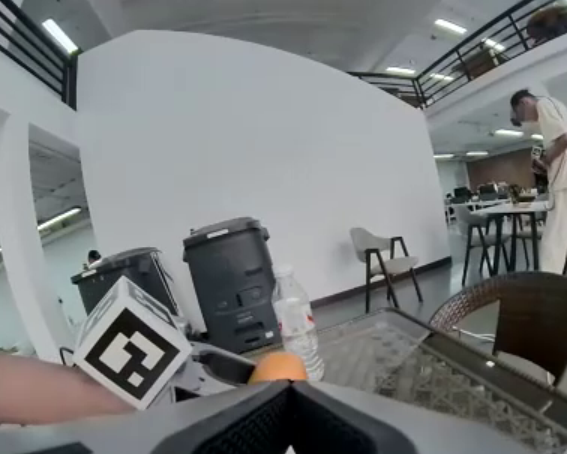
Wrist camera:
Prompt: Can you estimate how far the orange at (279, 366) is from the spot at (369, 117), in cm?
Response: The distance separating the spot at (369, 117) and the orange at (279, 366) is roughly 270 cm.

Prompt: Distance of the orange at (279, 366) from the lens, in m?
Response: From the lens, the orange at (279, 366) is about 0.22 m away.

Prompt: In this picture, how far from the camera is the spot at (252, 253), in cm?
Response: The estimated depth of the spot at (252, 253) from the camera is 141 cm.

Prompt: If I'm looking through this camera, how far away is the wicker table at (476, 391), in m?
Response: The camera sees the wicker table at (476, 391) at a depth of 0.22 m.

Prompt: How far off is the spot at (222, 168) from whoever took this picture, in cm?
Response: The spot at (222, 168) appears at a camera distance of 206 cm.

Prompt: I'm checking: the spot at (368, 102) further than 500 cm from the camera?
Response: no

